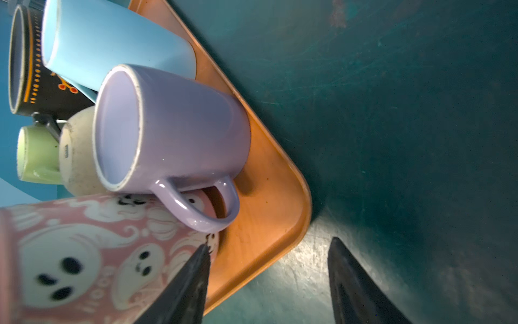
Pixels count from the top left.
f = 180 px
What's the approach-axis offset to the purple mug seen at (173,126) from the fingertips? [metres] 0.038 m
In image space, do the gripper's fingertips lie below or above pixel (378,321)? above
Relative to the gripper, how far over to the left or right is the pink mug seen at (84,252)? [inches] left 3.3 in
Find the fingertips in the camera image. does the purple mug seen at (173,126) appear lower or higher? higher
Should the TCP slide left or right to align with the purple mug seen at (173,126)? left
